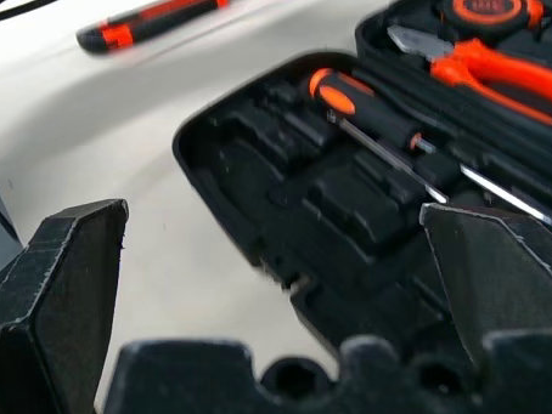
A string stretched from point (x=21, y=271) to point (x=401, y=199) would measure 205 millimeters.
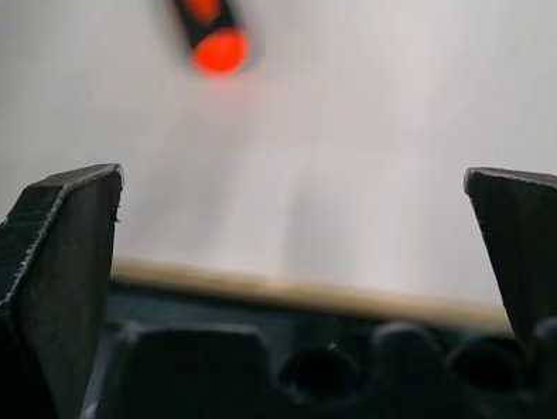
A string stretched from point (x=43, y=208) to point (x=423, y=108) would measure 166 millimeters.
